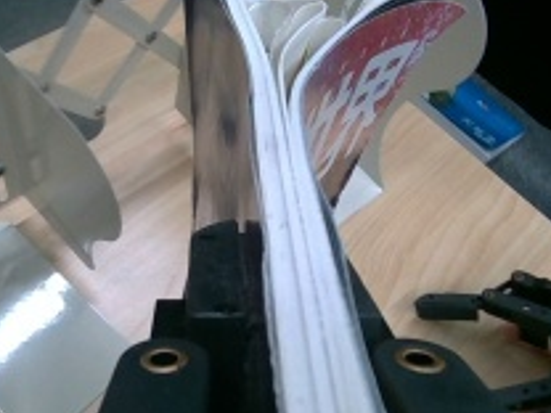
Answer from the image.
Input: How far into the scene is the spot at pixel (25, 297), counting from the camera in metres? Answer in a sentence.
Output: Along the camera's viewing axis, the spot at pixel (25, 297) is 0.350 meters out.
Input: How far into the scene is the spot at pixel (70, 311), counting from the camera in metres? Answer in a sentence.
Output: Along the camera's viewing axis, the spot at pixel (70, 311) is 0.354 meters out.
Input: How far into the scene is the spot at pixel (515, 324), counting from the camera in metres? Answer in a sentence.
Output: Along the camera's viewing axis, the spot at pixel (515, 324) is 0.394 meters out.
